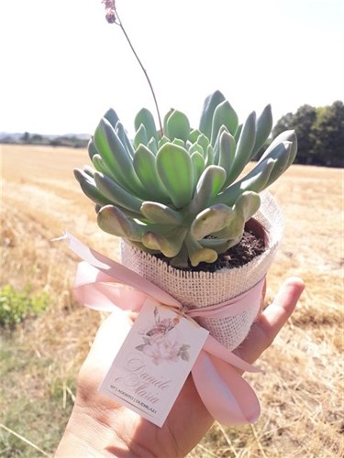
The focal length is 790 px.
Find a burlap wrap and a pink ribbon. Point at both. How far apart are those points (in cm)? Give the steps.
Burlap wrap: at (216, 280), depth ≈ 38.9 cm
Pink ribbon: at (212, 358), depth ≈ 40.9 cm
Offset in the image plane ≈ 4.2 cm
Depth offset = 40.9 − 38.9 = 2.0 cm
Total distance = √(offset in the image plane² + depth offset²) = √(4.2² + 2.0²) = 4.7 cm
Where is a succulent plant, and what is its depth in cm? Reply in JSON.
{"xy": [183, 179], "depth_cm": 36.3}
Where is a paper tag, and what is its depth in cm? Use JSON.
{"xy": [154, 362], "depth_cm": 39.2}
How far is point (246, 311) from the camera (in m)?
0.42
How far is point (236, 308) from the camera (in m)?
0.41
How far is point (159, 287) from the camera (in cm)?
39.9
